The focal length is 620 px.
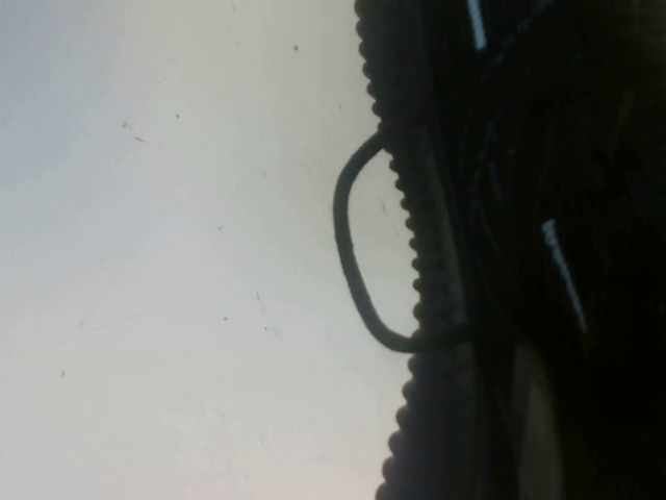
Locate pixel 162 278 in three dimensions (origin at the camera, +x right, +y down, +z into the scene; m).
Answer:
(-0.092, 0.012, 0.360)

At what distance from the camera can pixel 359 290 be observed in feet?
1.358

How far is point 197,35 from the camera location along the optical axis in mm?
396

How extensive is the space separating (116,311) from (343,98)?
21.0cm

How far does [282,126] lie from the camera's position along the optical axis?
411mm

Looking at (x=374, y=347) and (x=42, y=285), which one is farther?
(x=374, y=347)

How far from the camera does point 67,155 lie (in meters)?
0.350

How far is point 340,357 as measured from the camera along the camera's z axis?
1.309 feet

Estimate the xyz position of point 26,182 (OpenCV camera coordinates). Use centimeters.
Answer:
(-15.9, -4.0, 33.9)

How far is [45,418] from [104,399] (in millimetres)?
29

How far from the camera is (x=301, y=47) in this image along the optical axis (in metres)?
0.427

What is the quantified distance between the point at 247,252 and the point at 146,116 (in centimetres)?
10.0

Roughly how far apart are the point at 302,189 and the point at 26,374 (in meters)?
0.193

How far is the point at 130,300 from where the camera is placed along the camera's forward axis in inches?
13.79

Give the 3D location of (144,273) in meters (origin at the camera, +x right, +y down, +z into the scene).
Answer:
(-0.102, 0.009, 0.356)

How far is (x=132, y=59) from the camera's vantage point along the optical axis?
1.232 feet

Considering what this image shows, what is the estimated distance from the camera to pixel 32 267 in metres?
0.332

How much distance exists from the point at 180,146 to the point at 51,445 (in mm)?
180

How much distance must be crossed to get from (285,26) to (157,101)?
0.108m

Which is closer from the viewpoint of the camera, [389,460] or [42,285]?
[42,285]
